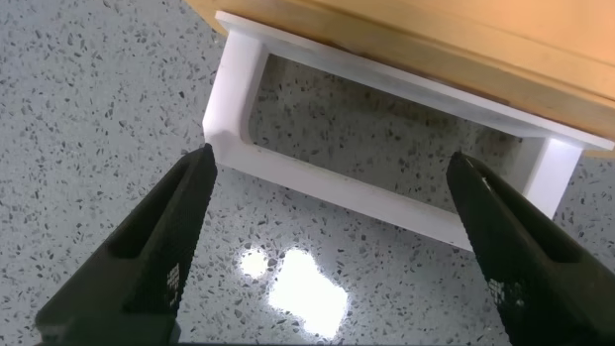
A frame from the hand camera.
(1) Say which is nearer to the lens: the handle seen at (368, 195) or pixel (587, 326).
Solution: pixel (587, 326)
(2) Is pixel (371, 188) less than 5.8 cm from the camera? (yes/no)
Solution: no
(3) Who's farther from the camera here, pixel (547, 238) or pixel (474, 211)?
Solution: pixel (474, 211)
